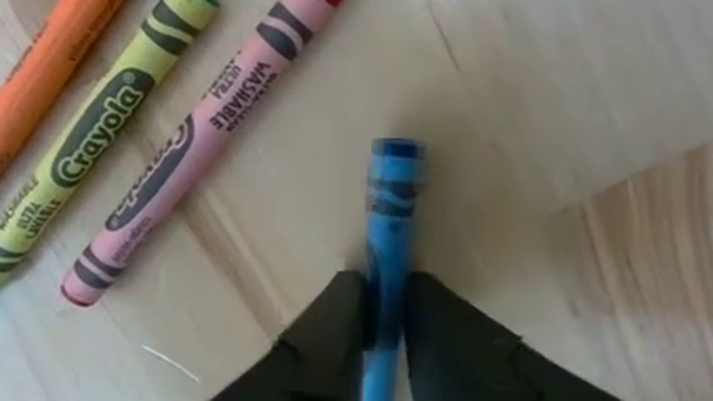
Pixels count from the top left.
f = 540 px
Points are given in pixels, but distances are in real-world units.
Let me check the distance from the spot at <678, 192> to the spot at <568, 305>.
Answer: Around 2.8 centimeters.
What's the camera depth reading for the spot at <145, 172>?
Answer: 10.1 centimeters.
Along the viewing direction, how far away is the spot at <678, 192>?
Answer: Maybe 9.7 centimeters.
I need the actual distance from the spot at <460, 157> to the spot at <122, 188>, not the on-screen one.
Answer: About 6.7 centimeters, straight-line.
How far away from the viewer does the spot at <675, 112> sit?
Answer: The depth is 9.3 centimeters.
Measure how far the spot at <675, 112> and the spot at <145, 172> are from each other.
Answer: 9.5 centimeters
